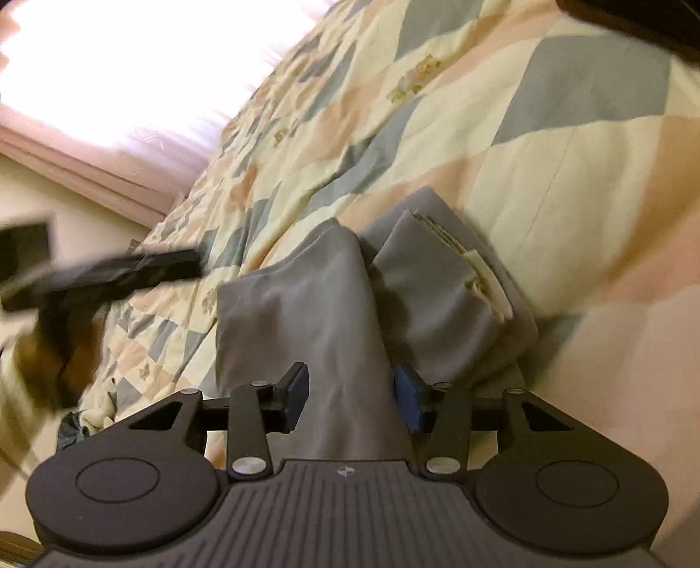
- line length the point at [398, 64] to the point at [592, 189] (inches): 12
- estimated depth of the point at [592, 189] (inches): 5
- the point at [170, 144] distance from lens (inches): 65
